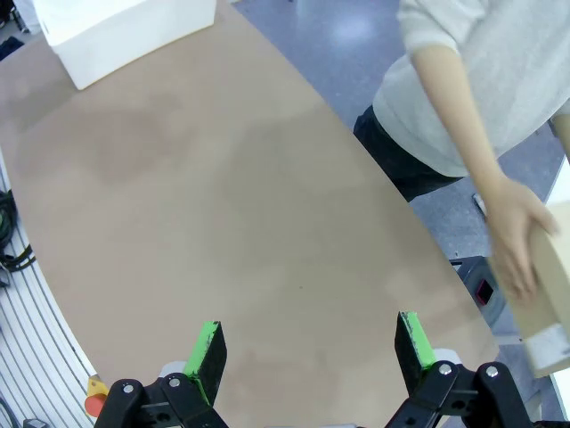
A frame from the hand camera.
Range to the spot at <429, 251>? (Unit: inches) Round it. 22 in
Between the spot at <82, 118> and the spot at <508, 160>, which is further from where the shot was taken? the spot at <508, 160>
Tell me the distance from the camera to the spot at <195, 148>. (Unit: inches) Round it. 21 in
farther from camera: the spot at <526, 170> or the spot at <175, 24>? the spot at <526, 170>
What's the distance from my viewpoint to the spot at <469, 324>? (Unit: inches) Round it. 21 in
